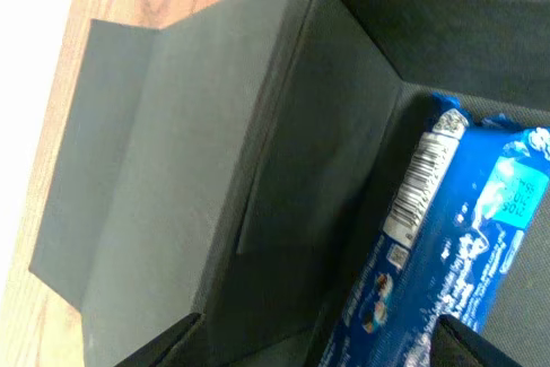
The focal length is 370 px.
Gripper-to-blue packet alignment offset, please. right: 4.8 cm / up: 2.6 cm
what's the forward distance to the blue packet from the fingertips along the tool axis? 3.3 cm
